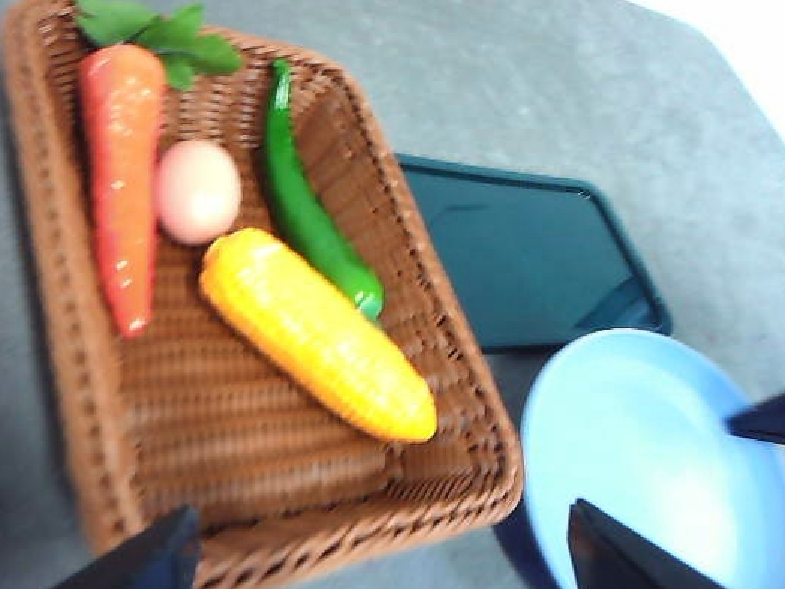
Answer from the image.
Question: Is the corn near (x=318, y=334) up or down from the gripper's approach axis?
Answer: It's down.

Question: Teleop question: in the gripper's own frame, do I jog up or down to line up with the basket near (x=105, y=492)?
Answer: Move down.

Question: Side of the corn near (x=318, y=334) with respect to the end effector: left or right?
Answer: Should be left.

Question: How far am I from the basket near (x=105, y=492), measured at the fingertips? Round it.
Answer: I estimate 0.14 metres.

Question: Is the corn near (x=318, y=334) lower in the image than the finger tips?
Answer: No.

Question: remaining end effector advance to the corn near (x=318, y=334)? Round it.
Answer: 0.19 metres forward.

